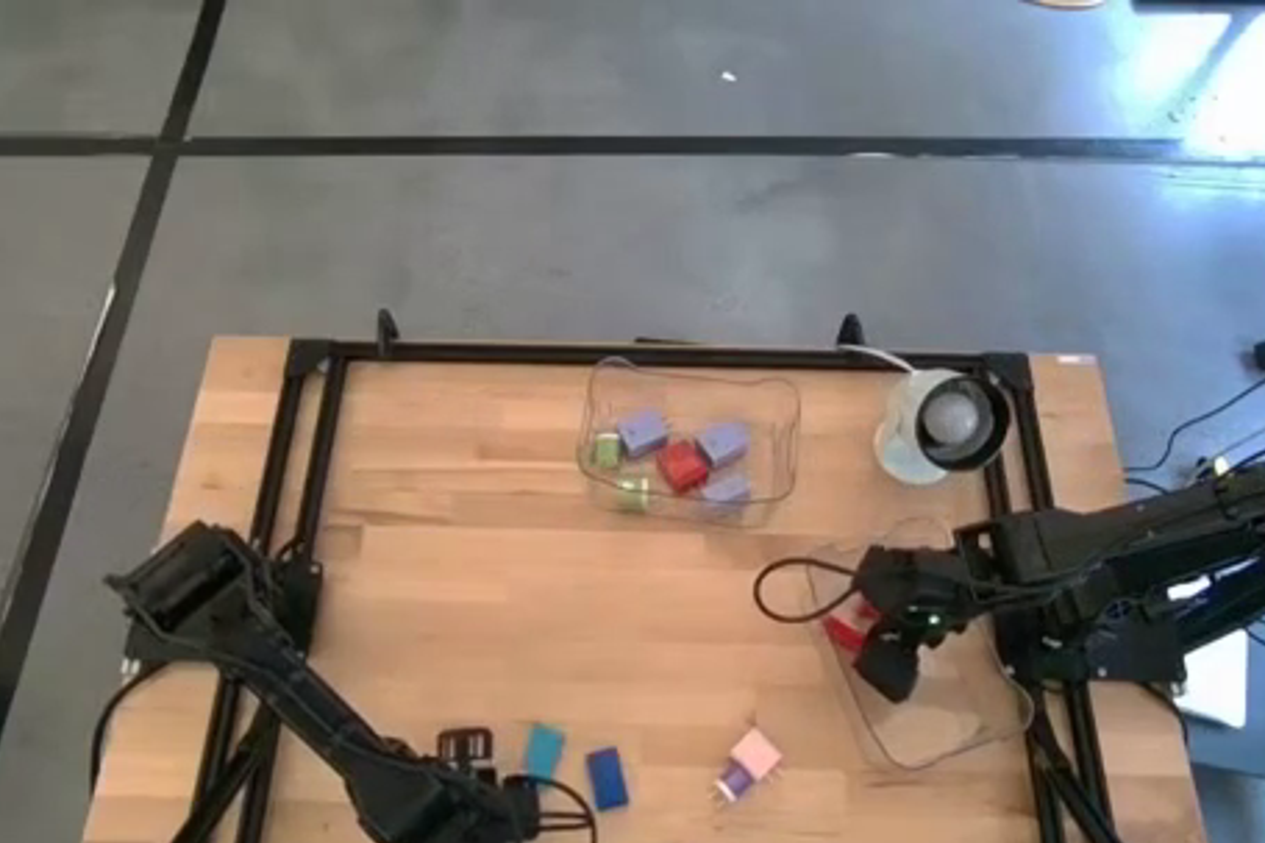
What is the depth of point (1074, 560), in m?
0.747
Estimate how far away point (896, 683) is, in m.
0.861
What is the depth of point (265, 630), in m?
0.654
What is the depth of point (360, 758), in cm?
70.0
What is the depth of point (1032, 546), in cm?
76.3
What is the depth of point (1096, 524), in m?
0.752
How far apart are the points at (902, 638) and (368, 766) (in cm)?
52.3
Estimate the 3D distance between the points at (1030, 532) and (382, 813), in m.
0.592
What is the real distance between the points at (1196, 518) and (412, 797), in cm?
67.5
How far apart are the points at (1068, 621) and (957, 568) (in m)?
0.200
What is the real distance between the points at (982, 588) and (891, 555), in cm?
8.3
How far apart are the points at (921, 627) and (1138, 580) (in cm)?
21.2
